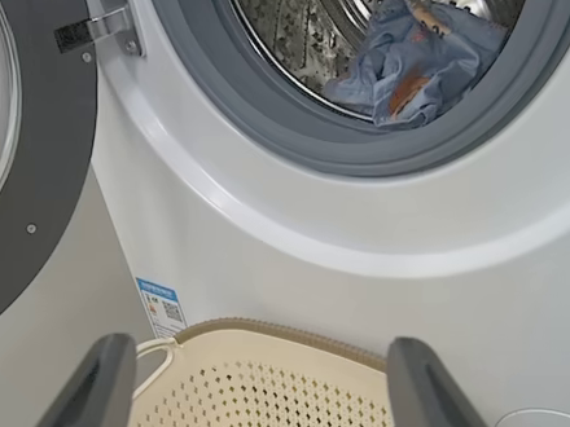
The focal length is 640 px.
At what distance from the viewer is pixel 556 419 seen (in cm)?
46.2

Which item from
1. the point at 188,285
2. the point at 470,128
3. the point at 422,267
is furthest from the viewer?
the point at 188,285

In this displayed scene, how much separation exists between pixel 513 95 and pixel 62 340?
0.66m

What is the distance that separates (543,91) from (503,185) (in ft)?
0.22

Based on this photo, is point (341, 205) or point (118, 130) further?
point (118, 130)

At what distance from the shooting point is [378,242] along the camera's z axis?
497 millimetres

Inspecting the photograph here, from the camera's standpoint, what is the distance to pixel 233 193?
56.0cm

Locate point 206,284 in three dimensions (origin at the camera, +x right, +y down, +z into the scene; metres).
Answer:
(-0.078, 0.071, 0.631)

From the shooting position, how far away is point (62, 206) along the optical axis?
511mm

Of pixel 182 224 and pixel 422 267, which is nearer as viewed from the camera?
pixel 422 267

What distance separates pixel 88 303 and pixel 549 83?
0.71m

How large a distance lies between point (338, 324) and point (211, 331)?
0.13 m

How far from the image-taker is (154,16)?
1.670ft

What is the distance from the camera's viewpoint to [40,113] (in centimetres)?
47.9

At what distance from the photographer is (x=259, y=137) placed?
20.23 inches

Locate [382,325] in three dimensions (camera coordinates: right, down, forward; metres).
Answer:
(0.079, 0.091, 0.517)

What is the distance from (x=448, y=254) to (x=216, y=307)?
26.6 cm

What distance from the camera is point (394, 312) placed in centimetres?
50.0

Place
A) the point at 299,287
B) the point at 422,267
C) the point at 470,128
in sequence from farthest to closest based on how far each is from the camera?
the point at 299,287 > the point at 422,267 > the point at 470,128

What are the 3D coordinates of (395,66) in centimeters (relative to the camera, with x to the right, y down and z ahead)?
(9.0, -11.9, 53.2)

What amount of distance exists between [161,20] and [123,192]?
0.19 metres

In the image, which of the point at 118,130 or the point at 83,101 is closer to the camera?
the point at 83,101

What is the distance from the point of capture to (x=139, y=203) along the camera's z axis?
0.62m
